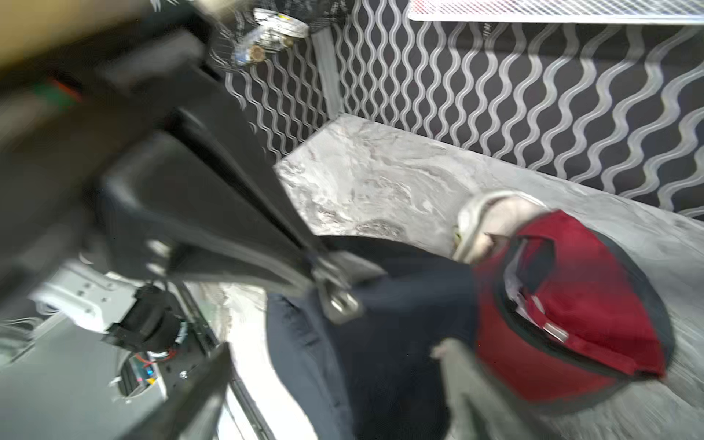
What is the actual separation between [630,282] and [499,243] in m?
0.151

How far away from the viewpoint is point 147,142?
6.2cm

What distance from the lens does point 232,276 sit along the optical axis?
9.2 cm

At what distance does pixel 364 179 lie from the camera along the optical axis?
667 millimetres

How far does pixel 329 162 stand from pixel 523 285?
1.790 feet

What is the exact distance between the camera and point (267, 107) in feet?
2.520

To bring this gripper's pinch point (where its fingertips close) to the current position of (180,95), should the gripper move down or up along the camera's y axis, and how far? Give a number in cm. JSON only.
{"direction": "up", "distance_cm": 8.3}

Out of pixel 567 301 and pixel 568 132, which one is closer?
pixel 567 301

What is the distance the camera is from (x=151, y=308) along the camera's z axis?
0.387 m

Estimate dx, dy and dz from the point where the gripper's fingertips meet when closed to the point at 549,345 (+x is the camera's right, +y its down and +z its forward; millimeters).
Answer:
(263, 103, 215)

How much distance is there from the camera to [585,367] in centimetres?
28.3

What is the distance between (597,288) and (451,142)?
1.590ft

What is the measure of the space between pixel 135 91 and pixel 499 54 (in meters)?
0.668

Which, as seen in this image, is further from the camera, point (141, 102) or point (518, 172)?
point (518, 172)

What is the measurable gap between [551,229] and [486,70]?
426mm

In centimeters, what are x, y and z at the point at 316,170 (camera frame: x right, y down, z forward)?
(-7.4, -12.4, 72.7)

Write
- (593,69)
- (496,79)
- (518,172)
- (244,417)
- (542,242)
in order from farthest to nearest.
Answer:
(518,172)
(496,79)
(593,69)
(244,417)
(542,242)

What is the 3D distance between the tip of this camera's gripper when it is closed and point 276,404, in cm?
37.3

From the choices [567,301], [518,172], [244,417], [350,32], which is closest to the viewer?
[567,301]

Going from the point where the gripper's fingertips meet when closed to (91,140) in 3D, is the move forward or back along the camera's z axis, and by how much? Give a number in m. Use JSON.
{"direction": "back", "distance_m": 0.039}

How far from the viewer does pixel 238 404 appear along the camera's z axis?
384 mm

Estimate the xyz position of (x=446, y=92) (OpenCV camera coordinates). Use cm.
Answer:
(27.6, -29.9, 64.1)

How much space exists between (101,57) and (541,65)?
66.8cm

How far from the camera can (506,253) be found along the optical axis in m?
0.310

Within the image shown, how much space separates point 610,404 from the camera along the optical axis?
0.316 metres

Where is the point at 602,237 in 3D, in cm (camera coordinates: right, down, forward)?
(35.7, 2.9, 33.5)

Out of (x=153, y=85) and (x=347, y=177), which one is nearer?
(x=153, y=85)
